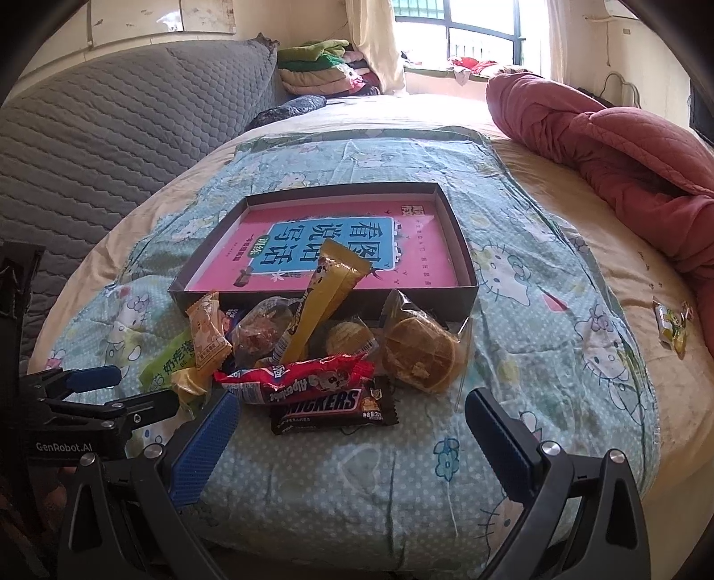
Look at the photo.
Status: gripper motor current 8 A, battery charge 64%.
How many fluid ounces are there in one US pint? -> There are 16 US fluid ounces in one US pint.
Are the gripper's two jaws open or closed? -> Open
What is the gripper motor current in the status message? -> 8 A
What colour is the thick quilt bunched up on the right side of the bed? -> Dusty pink or red
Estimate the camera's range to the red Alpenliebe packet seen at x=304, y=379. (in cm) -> 16.1 cm
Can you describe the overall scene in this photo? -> A robotic gripper reaches over a bed covered with a light blue cartoon-print sheet, where a pile of wrapped snacks sits in front of a shallow box. A grey padded headboard stands on the left, a bunched-up quilt lies on the right, and a bright window is in the background.
